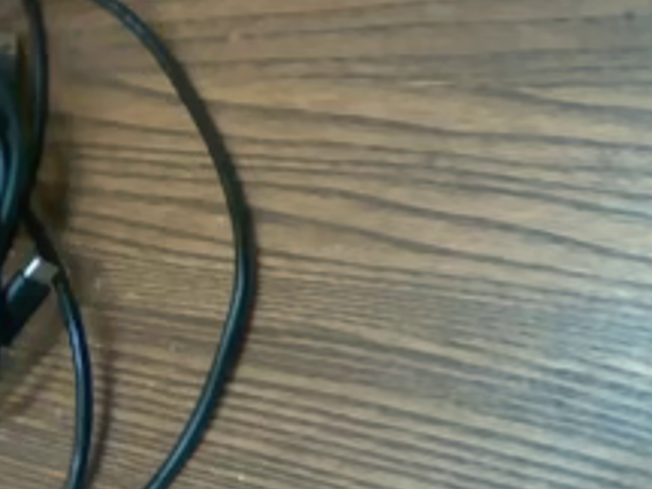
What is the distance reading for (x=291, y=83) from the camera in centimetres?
29.7

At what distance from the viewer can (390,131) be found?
27.8 cm

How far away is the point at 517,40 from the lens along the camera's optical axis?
0.865ft

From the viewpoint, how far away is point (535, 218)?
0.25m

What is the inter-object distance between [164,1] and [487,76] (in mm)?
115

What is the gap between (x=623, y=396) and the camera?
23.6 centimetres

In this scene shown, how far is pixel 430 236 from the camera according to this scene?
26.8 cm

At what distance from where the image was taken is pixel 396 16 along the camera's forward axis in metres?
0.28

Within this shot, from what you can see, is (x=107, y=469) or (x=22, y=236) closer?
(x=107, y=469)

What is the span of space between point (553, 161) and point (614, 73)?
0.089 feet

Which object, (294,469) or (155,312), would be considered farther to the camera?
(155,312)

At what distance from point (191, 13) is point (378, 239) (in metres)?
0.10

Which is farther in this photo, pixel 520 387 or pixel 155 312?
pixel 155 312

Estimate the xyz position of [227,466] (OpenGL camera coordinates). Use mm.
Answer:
(-28, -65, -288)

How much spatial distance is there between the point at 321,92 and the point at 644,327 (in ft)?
0.38

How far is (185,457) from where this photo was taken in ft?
0.97

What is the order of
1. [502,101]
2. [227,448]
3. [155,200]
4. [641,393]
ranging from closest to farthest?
[641,393]
[502,101]
[227,448]
[155,200]

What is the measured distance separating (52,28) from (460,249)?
16.7 cm

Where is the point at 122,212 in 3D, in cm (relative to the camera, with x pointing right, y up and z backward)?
(-6.3, 1.0, -32.0)

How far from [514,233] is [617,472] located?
67 mm

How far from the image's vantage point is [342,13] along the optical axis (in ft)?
0.96

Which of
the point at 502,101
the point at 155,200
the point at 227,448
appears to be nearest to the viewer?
the point at 502,101

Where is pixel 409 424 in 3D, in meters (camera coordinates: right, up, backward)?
(0.023, -0.049, -0.263)
